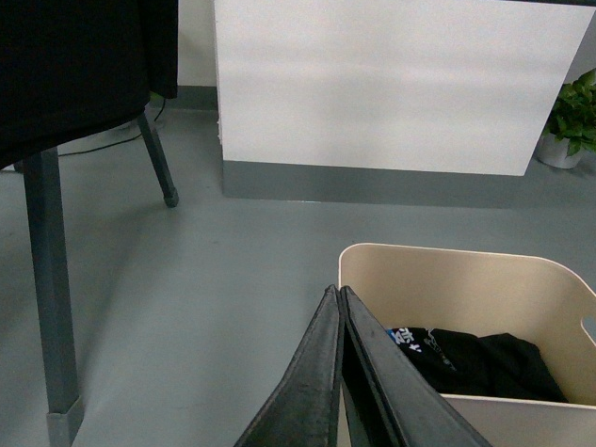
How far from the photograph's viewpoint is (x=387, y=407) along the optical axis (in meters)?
0.060

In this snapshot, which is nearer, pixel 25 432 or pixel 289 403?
pixel 289 403

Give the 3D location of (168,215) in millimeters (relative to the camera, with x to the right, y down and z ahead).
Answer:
(-364, -21, 1053)

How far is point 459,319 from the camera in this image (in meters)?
0.635

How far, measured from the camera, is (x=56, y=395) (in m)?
0.518

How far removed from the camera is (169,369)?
0.638m

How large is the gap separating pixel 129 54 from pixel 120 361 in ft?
1.645

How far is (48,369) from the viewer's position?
19.94 inches

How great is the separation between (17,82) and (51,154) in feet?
0.491

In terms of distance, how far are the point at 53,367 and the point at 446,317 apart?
1.974ft

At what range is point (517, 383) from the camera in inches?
22.40

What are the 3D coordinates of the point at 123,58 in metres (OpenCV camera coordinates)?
(-0.190, -0.179, 0.409)

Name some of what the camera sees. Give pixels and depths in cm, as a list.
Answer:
- black garment (73, 64): 35.7 cm

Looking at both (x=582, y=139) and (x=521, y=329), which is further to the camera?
(x=582, y=139)

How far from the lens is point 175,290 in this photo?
2.626 ft

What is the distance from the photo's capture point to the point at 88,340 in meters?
0.677

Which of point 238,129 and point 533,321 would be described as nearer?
point 533,321
